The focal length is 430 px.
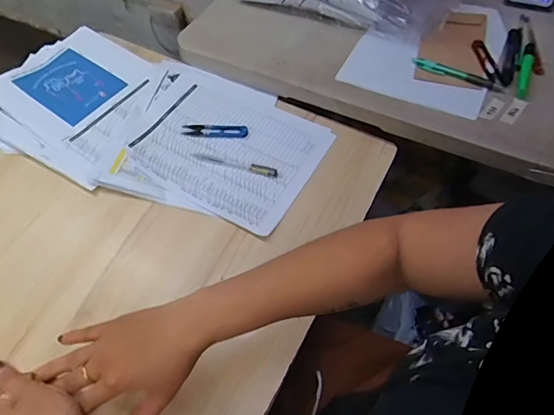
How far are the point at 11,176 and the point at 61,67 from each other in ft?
0.737

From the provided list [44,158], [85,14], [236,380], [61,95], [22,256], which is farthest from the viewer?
[85,14]

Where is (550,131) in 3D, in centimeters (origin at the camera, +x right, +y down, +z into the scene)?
(37.7, -10.4, 59.7)

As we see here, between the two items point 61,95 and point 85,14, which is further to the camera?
point 85,14

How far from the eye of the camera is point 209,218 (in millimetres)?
598

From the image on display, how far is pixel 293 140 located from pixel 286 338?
1.027 ft

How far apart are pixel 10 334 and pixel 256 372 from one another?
0.295m

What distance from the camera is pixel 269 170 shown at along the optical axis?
0.636 m

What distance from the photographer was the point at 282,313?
1.341 ft

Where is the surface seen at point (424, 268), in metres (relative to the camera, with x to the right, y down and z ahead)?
(0.136, 0.056, 0.400)

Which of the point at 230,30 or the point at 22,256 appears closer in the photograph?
the point at 22,256

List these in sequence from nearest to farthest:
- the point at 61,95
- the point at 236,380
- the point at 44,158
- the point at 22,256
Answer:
the point at 236,380, the point at 22,256, the point at 44,158, the point at 61,95

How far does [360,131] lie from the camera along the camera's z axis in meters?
0.684

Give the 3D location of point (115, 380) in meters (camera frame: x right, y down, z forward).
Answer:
(-0.138, 0.148, 0.370)

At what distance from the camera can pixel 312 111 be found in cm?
69.3

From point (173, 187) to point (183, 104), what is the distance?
15.9 cm

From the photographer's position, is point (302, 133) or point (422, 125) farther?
point (302, 133)

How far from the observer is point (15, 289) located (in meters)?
0.545

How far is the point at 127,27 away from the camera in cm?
180.1

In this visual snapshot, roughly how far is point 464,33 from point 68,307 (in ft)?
2.426

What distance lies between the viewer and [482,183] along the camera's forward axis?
834mm

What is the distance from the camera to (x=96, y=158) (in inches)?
25.22

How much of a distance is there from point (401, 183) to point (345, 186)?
0.351m
